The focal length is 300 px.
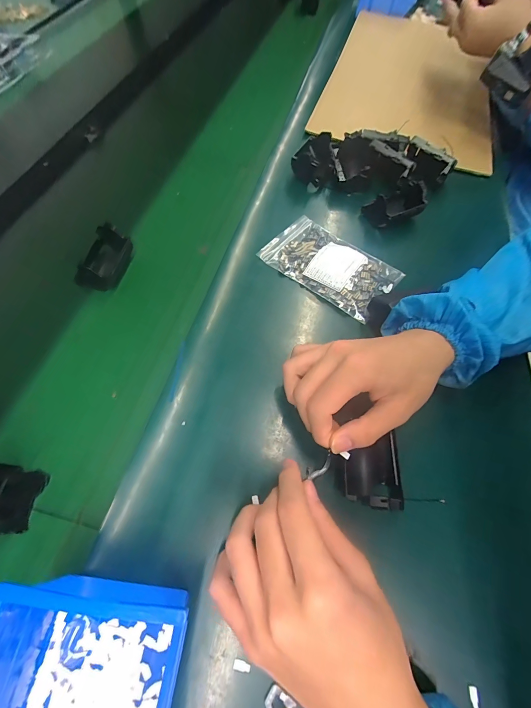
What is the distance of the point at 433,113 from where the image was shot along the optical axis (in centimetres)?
56.8

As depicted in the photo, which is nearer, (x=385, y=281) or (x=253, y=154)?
(x=385, y=281)

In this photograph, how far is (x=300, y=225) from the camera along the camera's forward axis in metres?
0.390

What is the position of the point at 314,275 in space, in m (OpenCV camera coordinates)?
(0.056, -0.091, 0.345)

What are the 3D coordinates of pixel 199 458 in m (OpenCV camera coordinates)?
(-0.059, 0.094, 0.266)

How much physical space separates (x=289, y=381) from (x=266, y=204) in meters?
0.269

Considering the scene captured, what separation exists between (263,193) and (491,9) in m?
0.453

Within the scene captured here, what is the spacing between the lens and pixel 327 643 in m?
0.142

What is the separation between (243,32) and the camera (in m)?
0.828

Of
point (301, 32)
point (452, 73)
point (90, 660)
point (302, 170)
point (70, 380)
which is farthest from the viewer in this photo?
point (301, 32)

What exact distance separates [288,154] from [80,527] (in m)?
0.524

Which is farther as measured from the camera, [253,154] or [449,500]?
[253,154]

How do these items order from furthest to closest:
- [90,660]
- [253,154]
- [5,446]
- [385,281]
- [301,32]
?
1. [253,154]
2. [301,32]
3. [385,281]
4. [5,446]
5. [90,660]

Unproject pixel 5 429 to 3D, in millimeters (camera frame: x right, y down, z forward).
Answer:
(-244, 71, 279)

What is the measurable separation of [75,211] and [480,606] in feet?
2.205

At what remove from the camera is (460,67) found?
1.924 ft

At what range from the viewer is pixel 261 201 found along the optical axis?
40.4 centimetres

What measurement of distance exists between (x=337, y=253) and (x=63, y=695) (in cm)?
43.5

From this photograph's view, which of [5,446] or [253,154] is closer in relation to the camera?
[5,446]

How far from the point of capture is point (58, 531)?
24.3 centimetres

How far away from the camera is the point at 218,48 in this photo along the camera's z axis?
89.7 cm

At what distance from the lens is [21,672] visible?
0.192m

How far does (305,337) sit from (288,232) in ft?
0.492
